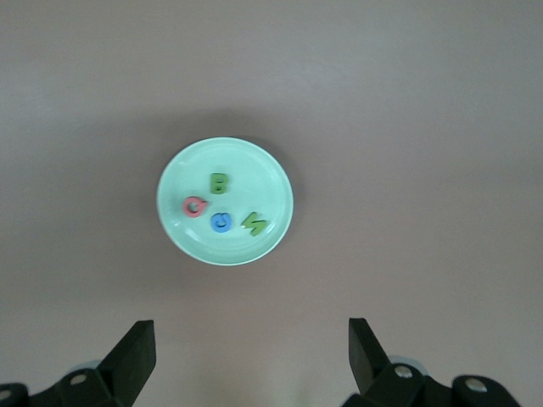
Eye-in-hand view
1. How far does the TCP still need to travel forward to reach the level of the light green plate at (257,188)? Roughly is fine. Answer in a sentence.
Along the tool axis, the light green plate at (257,188) sits beyond the tool tip by 34 centimetres.
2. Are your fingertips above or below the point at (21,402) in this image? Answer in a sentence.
In the image, the fingertips are above the point at (21,402).
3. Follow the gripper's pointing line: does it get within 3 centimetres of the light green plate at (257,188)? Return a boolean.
false
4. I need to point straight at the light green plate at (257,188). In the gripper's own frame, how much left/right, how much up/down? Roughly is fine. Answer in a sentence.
Aligning the claw with the light green plate at (257,188) in gripper coordinates takes 1 centimetre left and 5 centimetres up.
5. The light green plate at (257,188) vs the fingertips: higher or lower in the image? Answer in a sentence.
In the image, the light green plate at (257,188) appears higher than the fingertips.
